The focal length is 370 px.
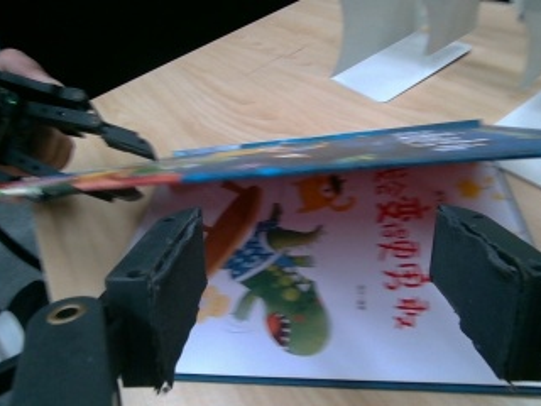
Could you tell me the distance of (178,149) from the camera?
0.391 meters

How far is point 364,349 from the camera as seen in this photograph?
0.203m

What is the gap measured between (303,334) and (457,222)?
15.3cm

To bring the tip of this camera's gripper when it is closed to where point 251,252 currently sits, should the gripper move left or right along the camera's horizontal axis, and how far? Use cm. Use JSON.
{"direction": "left", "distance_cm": 2.8}

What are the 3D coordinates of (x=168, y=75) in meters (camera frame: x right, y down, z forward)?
(-0.146, -0.183, 0.533)

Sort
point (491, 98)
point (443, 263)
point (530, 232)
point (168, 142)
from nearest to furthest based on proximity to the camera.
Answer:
1. point (443, 263)
2. point (530, 232)
3. point (491, 98)
4. point (168, 142)

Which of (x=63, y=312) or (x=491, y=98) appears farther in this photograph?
(x=491, y=98)

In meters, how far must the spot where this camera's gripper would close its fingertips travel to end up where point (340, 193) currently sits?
0.183

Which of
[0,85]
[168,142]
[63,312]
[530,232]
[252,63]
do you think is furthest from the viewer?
[252,63]

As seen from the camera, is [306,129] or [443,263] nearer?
[443,263]

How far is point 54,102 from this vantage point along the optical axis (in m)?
0.274

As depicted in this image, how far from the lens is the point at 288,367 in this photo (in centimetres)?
20.7

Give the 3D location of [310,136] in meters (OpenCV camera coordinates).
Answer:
(0.039, -0.064, 0.354)

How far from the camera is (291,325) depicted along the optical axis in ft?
0.733

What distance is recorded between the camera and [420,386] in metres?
0.184

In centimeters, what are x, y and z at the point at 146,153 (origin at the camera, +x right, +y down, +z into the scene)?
(-9.2, -3.7, 27.7)

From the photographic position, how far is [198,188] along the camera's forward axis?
1.097ft

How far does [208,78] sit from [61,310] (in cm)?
46.9

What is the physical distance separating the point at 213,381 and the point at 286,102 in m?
0.293

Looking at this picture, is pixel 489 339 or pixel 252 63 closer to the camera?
pixel 489 339

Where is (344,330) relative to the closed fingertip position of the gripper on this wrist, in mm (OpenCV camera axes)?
(29, 68, 102)

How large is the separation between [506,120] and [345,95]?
0.510 feet

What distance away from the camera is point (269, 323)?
22.7cm

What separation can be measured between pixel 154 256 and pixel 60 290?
0.860ft

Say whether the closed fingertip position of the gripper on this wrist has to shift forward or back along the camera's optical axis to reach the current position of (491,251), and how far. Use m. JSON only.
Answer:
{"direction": "back", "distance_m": 0.038}

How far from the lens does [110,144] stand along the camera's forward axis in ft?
0.913

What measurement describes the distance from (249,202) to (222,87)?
0.220 m
